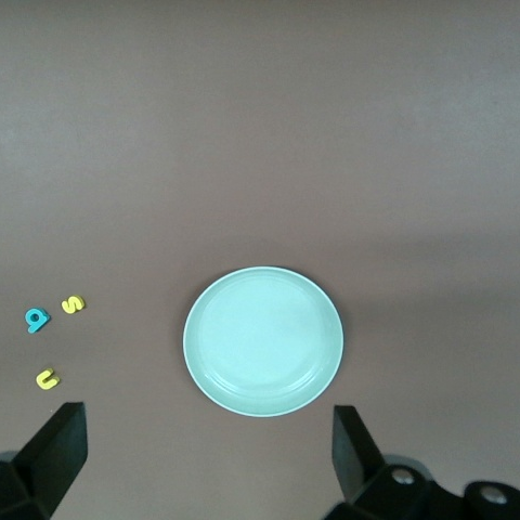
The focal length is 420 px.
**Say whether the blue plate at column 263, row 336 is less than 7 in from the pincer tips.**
No

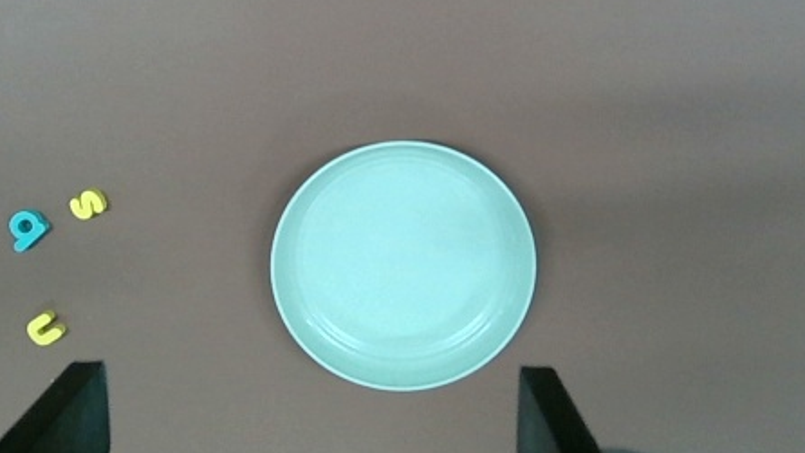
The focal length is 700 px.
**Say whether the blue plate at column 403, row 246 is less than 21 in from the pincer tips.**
Yes

